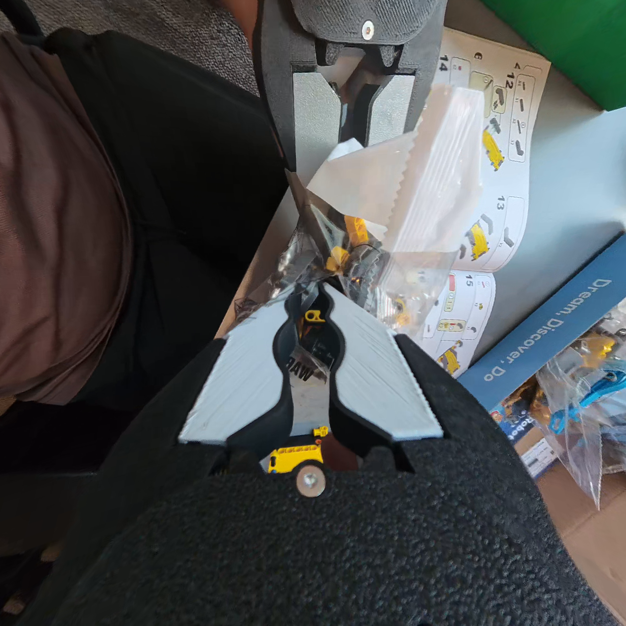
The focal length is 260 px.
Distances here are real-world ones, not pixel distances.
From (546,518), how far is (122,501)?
0.08m

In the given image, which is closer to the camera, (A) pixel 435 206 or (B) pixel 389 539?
(B) pixel 389 539

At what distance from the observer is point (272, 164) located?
32.4cm

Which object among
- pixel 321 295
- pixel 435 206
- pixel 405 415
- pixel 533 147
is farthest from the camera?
pixel 533 147

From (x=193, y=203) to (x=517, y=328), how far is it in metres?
0.40

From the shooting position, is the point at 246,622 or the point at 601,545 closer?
the point at 246,622

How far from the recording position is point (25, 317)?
8.08 inches

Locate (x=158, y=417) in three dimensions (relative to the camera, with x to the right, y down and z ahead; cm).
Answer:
(-4.0, 2.7, 6.8)

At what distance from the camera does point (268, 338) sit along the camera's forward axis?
0.10m

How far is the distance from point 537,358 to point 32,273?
43.5 cm

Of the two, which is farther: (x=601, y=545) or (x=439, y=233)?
(x=601, y=545)

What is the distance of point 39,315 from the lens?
0.21 meters

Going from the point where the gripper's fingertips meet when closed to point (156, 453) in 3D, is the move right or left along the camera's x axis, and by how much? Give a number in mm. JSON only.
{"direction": "left", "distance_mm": 35}

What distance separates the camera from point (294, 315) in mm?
119

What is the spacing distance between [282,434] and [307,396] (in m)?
0.21

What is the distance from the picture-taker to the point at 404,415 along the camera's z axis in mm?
69

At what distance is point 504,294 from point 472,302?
5.0cm

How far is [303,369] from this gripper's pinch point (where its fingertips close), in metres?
0.07

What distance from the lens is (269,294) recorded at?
17.5cm

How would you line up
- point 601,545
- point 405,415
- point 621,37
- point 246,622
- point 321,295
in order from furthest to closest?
point 601,545 → point 621,37 → point 321,295 → point 405,415 → point 246,622

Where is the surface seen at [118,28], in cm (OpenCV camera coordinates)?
(-49.9, -73.1, 67.5)

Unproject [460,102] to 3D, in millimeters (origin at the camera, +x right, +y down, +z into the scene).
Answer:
(45, -64, 79)

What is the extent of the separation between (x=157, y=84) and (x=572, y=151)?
0.42m

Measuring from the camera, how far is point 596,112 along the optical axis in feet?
0.81

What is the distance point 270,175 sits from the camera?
0.33 m

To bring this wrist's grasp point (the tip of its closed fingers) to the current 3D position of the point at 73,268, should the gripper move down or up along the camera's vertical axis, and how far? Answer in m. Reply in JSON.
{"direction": "up", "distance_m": 0.025}

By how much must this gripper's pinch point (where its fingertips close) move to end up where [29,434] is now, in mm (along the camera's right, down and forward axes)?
(-348, 163, 170)
